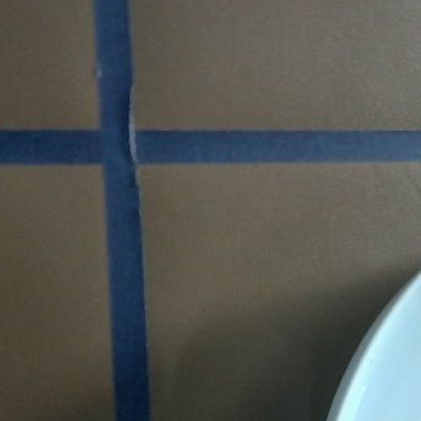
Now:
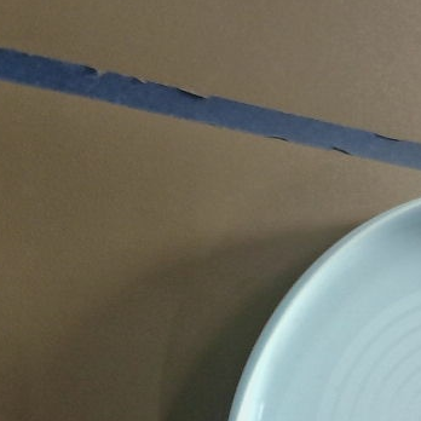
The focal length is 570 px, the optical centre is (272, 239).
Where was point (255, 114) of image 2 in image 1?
out of view
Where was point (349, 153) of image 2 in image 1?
out of view
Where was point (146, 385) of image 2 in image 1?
out of view
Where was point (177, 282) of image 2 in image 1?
out of view
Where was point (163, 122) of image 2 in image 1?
out of view
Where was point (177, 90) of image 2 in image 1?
out of view
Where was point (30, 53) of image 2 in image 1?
out of view
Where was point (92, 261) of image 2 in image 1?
out of view
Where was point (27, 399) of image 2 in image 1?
out of view
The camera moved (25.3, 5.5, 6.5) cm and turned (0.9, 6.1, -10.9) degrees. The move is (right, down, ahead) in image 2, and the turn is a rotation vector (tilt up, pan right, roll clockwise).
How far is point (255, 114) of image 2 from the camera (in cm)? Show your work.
In image 1: out of view, so can't triangulate
Estimated depth ≈ 19.0 cm
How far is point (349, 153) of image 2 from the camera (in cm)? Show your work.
In image 1: out of view, so can't triangulate
Estimated depth ≈ 20.0 cm
